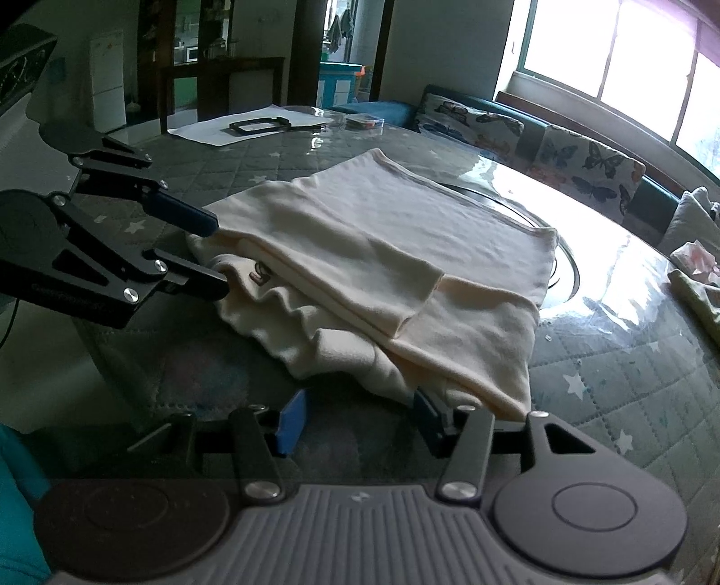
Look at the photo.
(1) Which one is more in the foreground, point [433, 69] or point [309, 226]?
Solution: Point [309, 226].
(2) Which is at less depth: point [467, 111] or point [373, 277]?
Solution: Point [373, 277].
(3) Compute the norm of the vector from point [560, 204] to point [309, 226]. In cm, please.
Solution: Approx. 45.9 centimetres.
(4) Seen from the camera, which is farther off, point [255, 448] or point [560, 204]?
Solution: Point [560, 204].
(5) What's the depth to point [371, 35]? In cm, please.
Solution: Approx. 309.9 centimetres.
